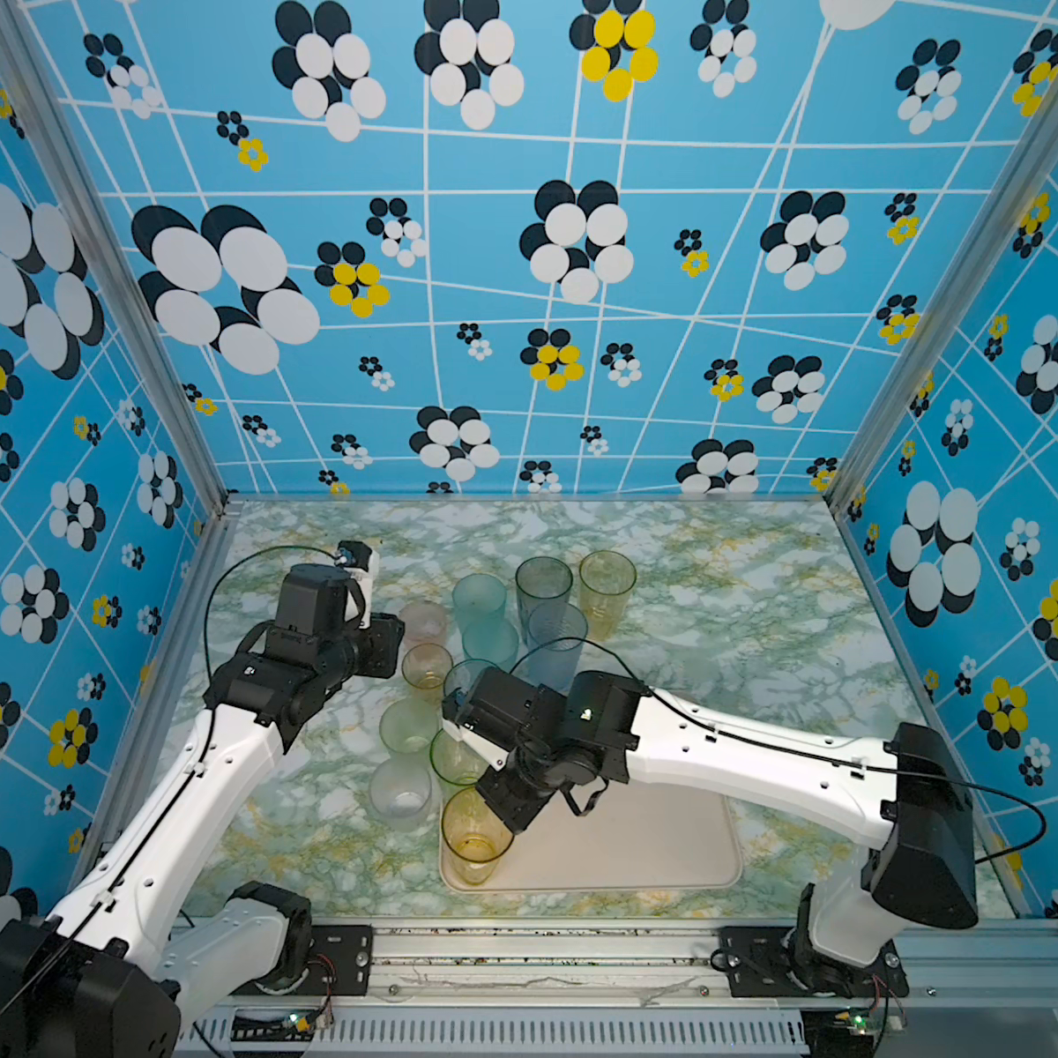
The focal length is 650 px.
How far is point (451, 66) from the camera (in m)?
0.758
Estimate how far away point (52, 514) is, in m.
0.815
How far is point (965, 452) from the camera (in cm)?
96.1
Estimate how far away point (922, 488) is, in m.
1.033
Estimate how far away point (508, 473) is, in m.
1.242
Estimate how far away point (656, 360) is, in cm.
105.1
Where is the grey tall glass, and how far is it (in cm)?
(540, 580), 98.0 cm
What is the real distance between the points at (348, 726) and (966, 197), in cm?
110.2
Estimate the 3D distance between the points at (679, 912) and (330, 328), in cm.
94.7
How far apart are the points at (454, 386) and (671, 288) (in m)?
0.370
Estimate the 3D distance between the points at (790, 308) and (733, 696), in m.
0.589
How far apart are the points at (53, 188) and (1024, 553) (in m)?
1.319
